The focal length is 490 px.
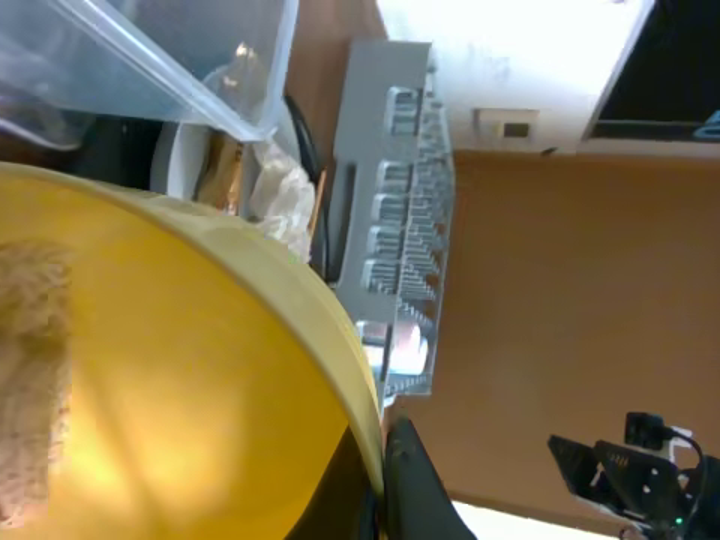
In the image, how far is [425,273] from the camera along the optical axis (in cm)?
98.2

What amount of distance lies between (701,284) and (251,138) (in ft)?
3.758

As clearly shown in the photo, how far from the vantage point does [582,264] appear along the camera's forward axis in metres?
1.092

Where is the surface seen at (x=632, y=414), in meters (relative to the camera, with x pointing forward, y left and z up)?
(0.608, -0.352, -0.187)

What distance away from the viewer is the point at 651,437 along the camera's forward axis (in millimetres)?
571

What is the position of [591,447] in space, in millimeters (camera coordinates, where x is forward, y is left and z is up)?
(575, -282, -217)

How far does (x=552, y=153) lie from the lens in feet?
3.759

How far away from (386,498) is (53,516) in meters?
0.110

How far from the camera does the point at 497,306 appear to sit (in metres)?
1.126

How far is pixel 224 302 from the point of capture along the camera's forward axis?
0.126 metres

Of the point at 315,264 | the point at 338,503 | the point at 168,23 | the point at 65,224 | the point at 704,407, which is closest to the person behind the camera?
the point at 338,503

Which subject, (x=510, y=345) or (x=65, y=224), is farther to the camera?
(x=510, y=345)

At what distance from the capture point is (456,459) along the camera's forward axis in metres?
1.112

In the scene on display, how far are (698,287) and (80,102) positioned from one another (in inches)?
46.58

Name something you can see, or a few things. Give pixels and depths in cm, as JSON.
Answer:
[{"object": "bowl", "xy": [129, 330], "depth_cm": 13.6}]

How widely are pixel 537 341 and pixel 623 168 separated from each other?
449 millimetres

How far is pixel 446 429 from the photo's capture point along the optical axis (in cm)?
112.2

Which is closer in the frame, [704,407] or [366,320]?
[366,320]
